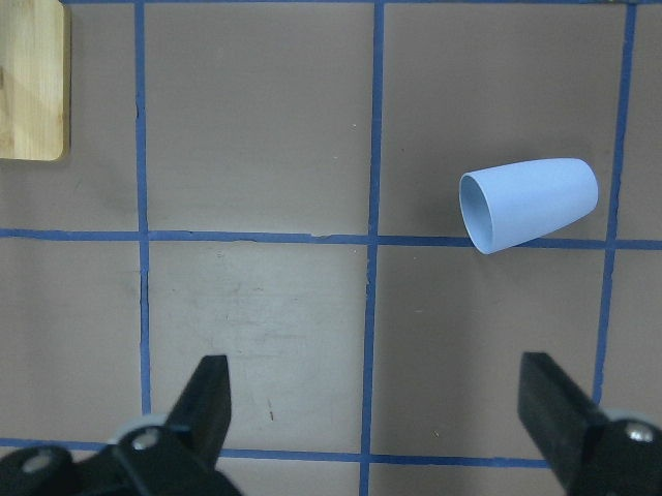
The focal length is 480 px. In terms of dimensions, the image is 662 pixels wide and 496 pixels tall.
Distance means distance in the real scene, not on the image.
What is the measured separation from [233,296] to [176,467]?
429 mm

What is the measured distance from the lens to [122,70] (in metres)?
0.486

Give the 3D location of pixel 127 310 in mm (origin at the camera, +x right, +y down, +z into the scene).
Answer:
(-226, 69, 516)

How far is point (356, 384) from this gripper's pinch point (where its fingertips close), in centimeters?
37.3

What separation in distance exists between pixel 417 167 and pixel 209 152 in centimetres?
21.1

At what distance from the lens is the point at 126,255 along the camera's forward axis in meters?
0.509

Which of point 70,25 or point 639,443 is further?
point 70,25

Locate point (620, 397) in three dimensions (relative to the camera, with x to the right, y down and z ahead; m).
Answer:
(0.295, 0.160, 0.507)

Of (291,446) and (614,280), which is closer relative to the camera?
(614,280)

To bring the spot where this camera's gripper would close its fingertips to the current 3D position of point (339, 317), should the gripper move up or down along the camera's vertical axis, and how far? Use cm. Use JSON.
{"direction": "down", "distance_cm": 3.7}

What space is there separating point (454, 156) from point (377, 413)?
11.12 inches

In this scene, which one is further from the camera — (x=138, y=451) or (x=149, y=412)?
(x=149, y=412)

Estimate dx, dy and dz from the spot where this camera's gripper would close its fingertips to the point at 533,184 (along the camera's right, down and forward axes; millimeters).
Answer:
(156, -92, 259)

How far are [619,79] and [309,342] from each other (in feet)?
1.330

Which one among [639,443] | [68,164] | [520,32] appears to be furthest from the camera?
[68,164]

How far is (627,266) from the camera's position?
1.608 ft

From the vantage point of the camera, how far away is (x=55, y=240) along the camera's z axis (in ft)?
1.672

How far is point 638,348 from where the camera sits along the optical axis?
50.0 cm

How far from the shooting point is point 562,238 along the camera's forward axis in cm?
48.9

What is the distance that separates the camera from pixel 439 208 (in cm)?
49.0

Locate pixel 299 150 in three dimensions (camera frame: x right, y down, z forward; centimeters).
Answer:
(-4.0, -9.7, 48.9)

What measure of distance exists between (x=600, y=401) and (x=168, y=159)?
517mm

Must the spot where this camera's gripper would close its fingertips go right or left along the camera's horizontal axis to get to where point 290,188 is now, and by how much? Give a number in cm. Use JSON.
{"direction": "left", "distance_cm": 6.2}

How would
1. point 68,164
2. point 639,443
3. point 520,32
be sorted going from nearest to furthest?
point 639,443, point 520,32, point 68,164

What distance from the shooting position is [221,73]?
48.3 centimetres

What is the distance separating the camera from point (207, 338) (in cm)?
51.6

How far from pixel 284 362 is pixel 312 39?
331mm
